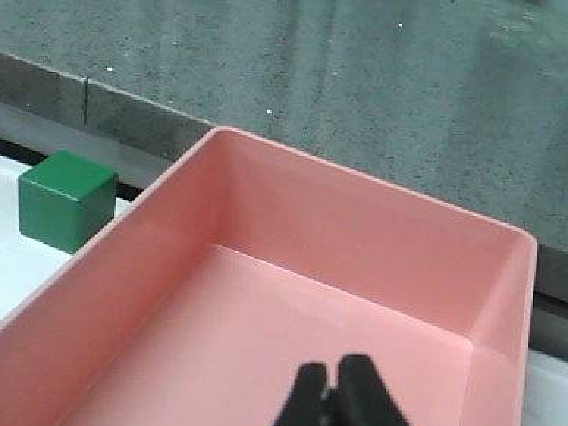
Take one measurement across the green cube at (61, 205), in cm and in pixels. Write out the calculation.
Real size ≈ 6.6 cm
Opposite edges: (47, 242), (81, 158)
Size in the image = sqrt((81 - 47)^2 + (242 - 158)^2) = 91 px
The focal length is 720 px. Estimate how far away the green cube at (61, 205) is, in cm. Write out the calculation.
Distance from the camera = focal length * real size / size in the image = 720 * 6.6 / 91 = 52.2 cm
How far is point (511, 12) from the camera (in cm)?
99.5
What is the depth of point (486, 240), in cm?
49.9
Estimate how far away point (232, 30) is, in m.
0.694
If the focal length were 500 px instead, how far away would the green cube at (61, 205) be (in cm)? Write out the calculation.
Distance from the camera = focal length * real size / size in the image = 500 * 6.6 / 91 = 36.3 cm
